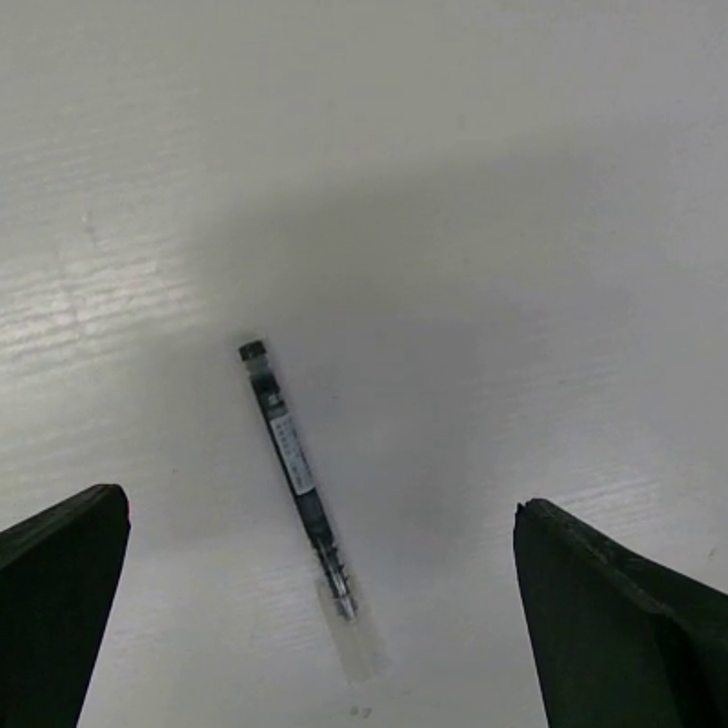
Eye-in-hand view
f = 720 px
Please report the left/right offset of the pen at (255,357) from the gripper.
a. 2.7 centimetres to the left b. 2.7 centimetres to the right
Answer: a
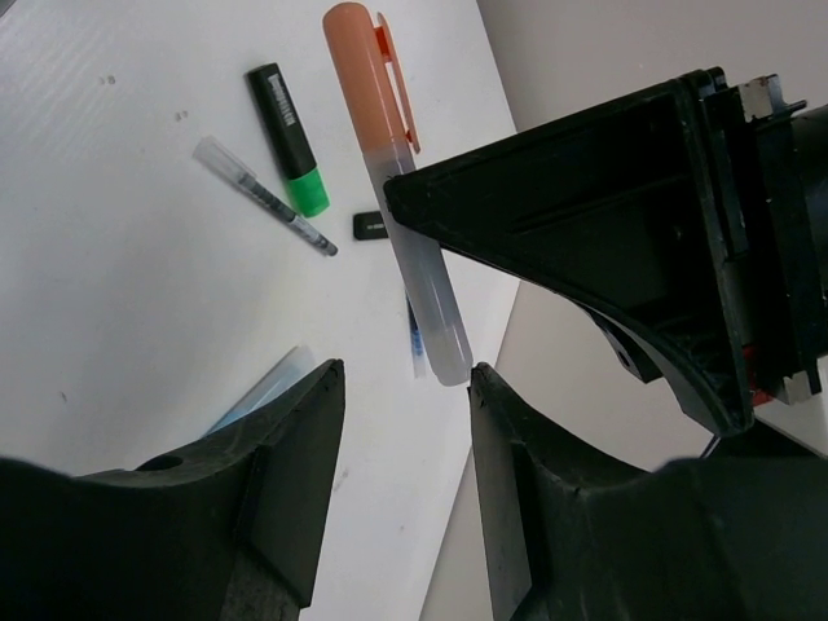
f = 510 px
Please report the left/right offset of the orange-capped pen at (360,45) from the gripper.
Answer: 1.3 centimetres to the left
